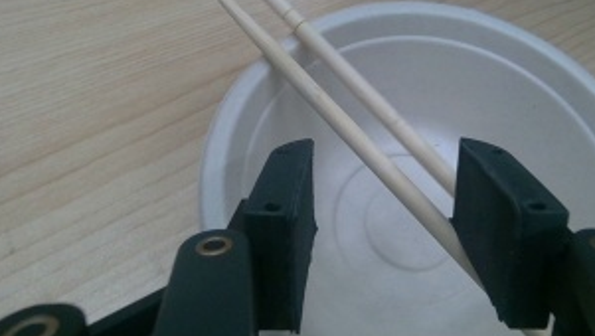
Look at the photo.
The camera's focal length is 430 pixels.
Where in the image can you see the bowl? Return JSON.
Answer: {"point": [534, 111]}
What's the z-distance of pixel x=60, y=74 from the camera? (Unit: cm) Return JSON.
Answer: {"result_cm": 19}
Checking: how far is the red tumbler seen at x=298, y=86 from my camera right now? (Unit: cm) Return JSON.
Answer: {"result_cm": null}
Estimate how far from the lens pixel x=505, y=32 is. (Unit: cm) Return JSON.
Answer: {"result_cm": 14}
